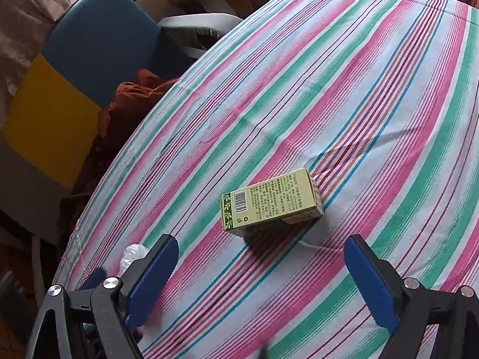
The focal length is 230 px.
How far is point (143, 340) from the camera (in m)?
0.179
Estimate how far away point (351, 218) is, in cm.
15.4
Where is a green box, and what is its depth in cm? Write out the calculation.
Pixel: (273, 204)
Edge pixels: (221, 221), (317, 191)
Apparent span = √((317 − 221)² + (221 − 191)²) = 101 px
Real span ≈ 7.4 cm
Distance from the camera = focal length × real span ÷ apparent span = 230 × 7.4 ÷ 101 = 16.9 cm
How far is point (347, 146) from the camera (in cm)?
17.8
